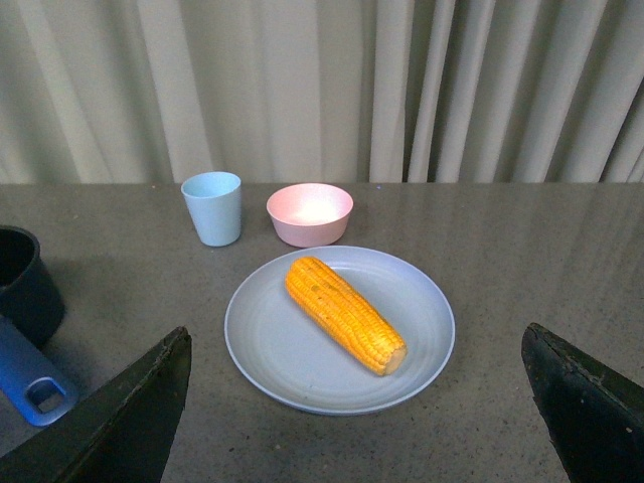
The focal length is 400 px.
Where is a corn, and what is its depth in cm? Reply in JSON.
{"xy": [347, 313], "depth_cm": 36.8}
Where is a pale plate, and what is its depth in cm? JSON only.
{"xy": [262, 352], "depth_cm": 38.2}
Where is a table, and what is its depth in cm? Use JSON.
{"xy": [524, 273], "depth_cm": 49.4}
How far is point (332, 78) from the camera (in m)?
0.613
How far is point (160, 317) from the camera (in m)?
0.434
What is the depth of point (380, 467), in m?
0.299
